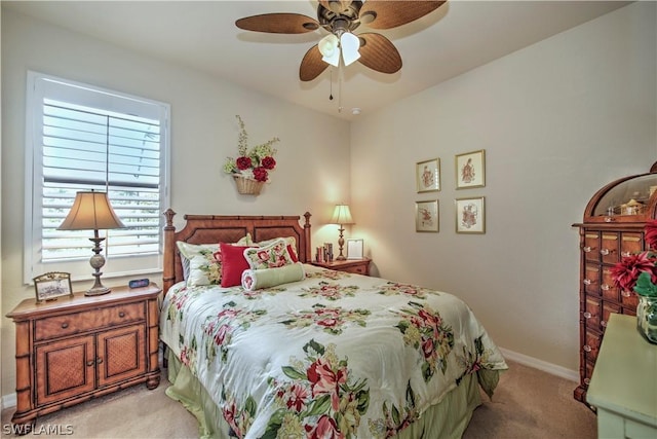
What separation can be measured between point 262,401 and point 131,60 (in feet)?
9.51

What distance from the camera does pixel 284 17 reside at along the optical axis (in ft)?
5.21

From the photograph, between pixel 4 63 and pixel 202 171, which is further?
pixel 202 171

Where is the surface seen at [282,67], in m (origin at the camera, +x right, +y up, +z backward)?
(-0.44, 1.46, -2.79)

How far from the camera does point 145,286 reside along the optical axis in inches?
91.8

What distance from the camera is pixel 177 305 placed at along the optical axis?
2.13 m

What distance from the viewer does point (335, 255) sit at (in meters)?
3.99

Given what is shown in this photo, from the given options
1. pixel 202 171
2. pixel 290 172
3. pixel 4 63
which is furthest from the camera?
pixel 290 172

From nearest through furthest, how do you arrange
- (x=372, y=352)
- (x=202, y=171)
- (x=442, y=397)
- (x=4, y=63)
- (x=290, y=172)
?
(x=372, y=352)
(x=442, y=397)
(x=4, y=63)
(x=202, y=171)
(x=290, y=172)

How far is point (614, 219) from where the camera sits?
1.77 meters

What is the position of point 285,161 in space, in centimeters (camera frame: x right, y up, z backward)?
(-52, 70, -353)

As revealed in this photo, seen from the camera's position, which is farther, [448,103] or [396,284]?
[448,103]

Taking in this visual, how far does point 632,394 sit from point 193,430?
2.04 meters

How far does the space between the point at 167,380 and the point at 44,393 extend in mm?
717

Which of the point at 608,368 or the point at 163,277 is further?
the point at 163,277

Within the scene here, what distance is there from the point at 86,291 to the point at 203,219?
1.05 m

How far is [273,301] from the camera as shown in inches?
72.0

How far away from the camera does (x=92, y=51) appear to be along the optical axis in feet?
7.66

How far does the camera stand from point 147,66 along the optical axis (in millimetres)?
2596

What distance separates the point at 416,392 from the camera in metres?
1.38

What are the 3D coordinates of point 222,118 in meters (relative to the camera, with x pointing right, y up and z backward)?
(-1.11, 1.05, -3.02)

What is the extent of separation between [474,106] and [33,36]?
3.66 meters

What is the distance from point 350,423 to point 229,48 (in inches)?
110
